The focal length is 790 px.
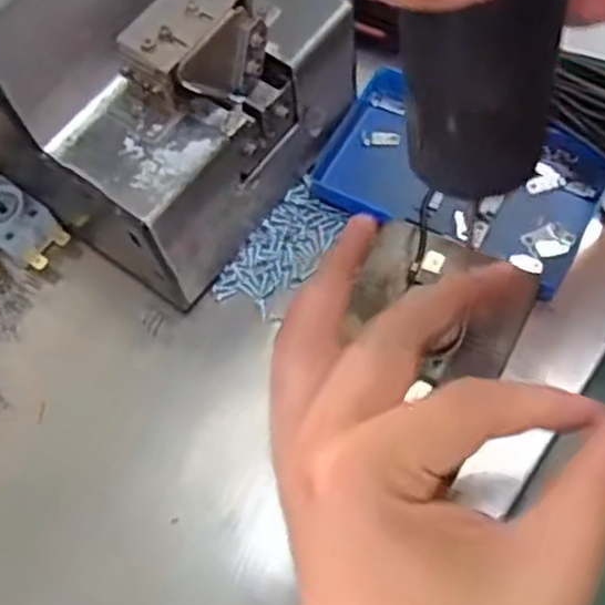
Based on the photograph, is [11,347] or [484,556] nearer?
[484,556]

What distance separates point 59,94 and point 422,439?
0.572 ft

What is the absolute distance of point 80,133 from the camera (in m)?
0.287

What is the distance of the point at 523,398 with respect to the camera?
244 millimetres

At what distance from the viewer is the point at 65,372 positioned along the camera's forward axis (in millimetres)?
341

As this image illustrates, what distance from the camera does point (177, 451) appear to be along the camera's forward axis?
0.324 metres

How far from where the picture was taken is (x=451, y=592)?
0.218 m

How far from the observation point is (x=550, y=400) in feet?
0.807

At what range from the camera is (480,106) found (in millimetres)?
172

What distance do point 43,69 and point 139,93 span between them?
1.47 inches

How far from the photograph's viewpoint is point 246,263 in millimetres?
347

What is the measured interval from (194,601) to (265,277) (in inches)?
5.13

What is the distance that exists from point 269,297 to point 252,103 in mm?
87

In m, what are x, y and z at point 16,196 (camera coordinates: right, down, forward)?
(-0.131, -0.048, 0.352)

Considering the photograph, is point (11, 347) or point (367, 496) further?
point (11, 347)

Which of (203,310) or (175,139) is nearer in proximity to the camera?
(175,139)

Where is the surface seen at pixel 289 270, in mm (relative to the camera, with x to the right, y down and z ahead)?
(-6, -14, 344)

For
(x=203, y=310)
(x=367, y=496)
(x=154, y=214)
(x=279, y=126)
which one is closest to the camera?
(x=367, y=496)

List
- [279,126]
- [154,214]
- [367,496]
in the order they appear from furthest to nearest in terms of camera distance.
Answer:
[279,126], [154,214], [367,496]

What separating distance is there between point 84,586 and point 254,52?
21.2cm

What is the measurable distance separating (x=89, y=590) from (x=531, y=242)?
225 mm

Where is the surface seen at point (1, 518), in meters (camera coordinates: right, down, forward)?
(-0.121, 0.086, 0.320)

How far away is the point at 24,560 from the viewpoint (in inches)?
12.35
